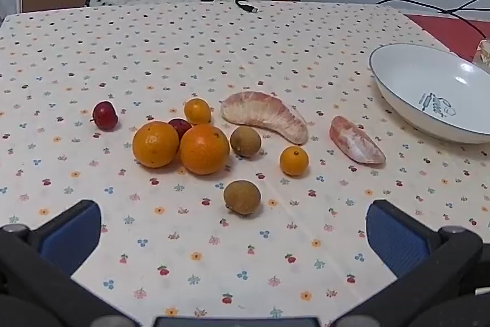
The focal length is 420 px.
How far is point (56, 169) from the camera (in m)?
0.330
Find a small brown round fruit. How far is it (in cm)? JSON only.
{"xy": [241, 195], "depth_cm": 31.0}
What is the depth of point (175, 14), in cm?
63.4
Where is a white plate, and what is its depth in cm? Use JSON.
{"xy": [436, 90], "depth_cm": 51.3}
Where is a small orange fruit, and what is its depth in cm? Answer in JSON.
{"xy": [157, 141], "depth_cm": 33.4}
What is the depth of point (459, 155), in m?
0.413
